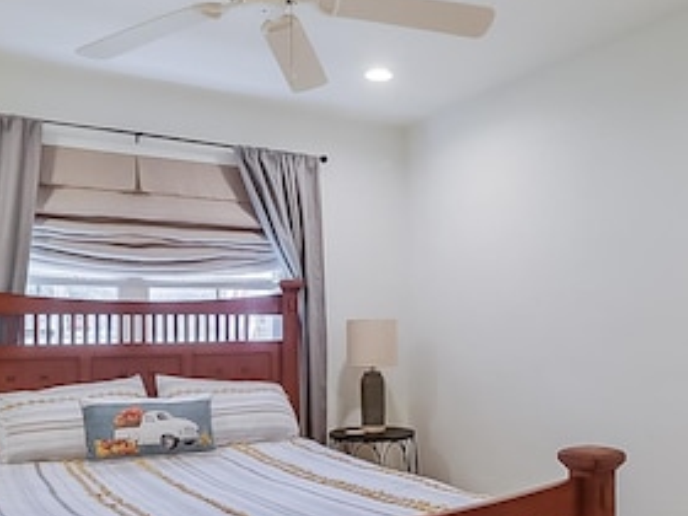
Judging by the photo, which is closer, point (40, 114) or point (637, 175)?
point (637, 175)

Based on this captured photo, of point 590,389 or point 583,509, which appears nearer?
point 583,509

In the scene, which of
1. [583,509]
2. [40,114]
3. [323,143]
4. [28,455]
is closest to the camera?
[583,509]

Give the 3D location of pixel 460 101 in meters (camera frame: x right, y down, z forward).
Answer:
(0.67, -0.87, 4.29)

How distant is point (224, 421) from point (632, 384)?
1.87 meters

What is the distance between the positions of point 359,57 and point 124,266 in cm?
161

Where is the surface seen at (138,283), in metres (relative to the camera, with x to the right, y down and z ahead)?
(-1.09, 0.16, 4.06)

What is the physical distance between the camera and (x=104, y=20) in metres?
3.27

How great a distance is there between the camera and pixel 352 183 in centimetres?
460

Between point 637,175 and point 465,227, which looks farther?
point 465,227

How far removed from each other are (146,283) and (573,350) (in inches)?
89.2

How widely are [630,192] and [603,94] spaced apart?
0.49m

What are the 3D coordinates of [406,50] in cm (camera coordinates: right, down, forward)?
(30, -93, 352)

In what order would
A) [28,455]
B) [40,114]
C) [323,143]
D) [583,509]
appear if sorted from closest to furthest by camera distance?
[583,509], [28,455], [40,114], [323,143]

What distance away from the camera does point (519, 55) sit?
3.57m

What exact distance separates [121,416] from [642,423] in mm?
2259

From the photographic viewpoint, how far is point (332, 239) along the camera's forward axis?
4487 millimetres

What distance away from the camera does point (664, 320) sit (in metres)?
2.95

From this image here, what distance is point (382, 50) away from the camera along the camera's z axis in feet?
11.5

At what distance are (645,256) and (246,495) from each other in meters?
1.90

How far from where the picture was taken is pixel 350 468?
9.50 ft

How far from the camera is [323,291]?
14.1 feet

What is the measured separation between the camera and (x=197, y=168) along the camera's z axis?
4.18 meters
